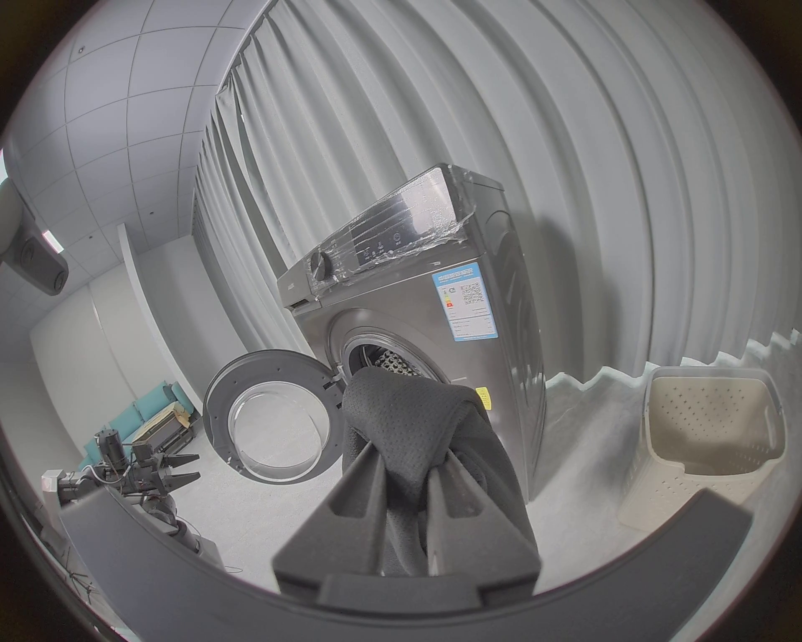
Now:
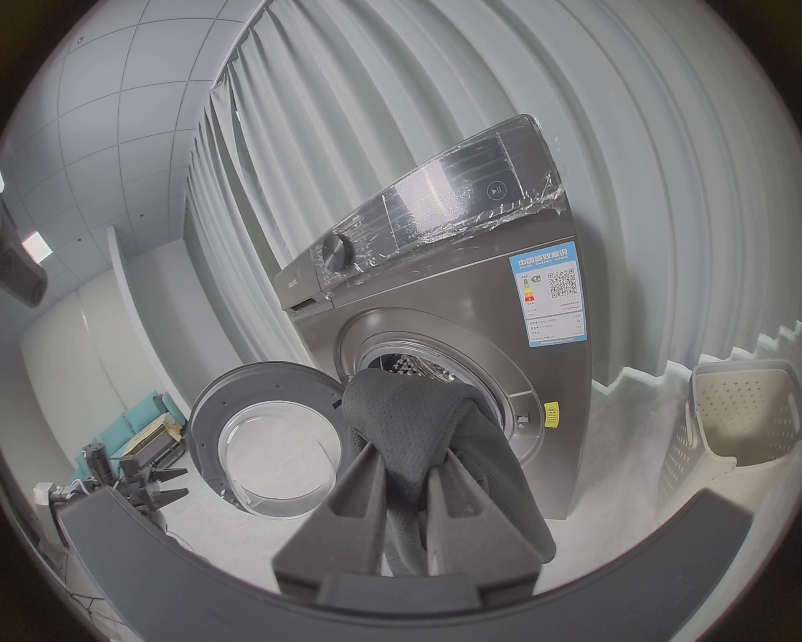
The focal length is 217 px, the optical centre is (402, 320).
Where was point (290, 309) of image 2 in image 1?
[289, 306]
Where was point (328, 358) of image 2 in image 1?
[320, 347]
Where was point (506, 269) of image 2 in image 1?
[431, 283]
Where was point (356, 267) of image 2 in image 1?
[334, 278]
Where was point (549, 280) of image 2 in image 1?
[461, 291]
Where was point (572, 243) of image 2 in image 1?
[475, 264]
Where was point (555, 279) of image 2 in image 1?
[466, 290]
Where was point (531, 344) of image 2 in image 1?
[456, 339]
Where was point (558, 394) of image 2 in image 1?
[485, 381]
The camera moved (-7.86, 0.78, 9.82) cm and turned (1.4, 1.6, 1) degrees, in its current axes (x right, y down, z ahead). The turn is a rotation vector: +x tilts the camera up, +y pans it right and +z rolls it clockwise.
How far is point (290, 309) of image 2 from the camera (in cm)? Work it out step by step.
Same point in image 1: (289, 306)
Lens distortion: too large to triangulate
Depth by eye ~ 50.1 cm
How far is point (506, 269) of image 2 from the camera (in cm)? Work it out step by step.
Same point in image 1: (431, 283)
Lens distortion: too large to triangulate
Depth by eye ~ 21.5 cm
